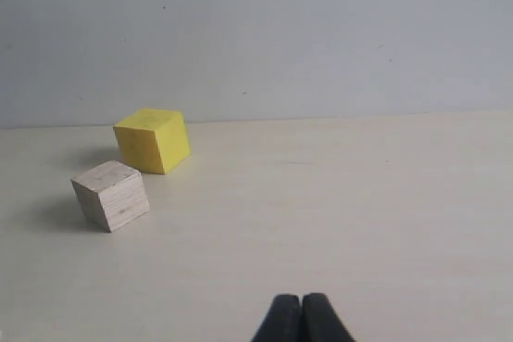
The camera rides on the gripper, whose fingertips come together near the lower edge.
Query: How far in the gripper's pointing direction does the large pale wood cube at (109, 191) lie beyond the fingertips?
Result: 332 mm
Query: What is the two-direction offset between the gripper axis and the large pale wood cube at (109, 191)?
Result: left: 181 mm; down: 77 mm
